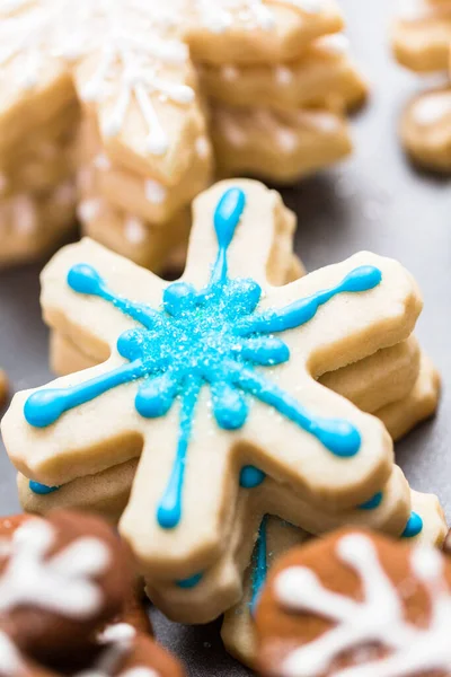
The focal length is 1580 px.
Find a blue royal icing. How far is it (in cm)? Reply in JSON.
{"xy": [203, 353], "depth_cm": 26.7}
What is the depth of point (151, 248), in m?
0.322
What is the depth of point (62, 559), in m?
0.224
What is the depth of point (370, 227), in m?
0.333
